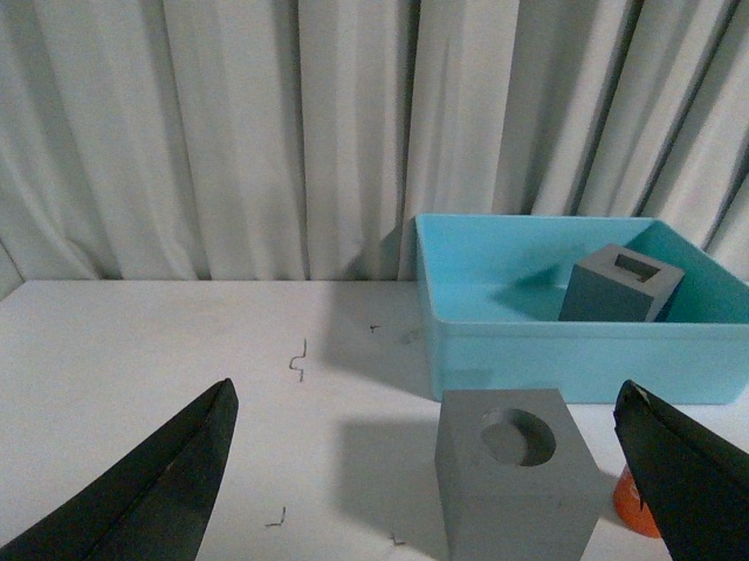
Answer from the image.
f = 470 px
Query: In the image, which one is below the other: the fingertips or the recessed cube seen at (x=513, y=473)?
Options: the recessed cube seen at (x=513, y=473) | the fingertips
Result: the recessed cube seen at (x=513, y=473)
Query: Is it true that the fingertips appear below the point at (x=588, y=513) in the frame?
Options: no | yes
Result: no
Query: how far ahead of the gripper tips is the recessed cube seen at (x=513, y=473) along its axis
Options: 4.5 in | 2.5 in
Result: 4.5 in
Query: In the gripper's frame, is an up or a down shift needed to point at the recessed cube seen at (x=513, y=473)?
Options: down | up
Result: down
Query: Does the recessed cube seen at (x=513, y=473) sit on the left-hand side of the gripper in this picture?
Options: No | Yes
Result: No
